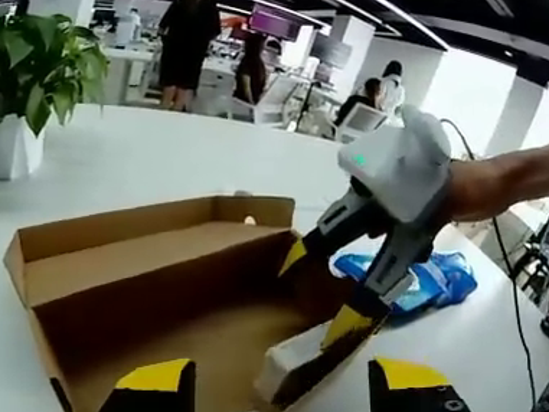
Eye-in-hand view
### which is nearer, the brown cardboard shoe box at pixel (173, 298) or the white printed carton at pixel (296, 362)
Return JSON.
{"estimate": "white printed carton"}

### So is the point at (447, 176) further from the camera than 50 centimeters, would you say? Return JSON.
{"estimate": false}

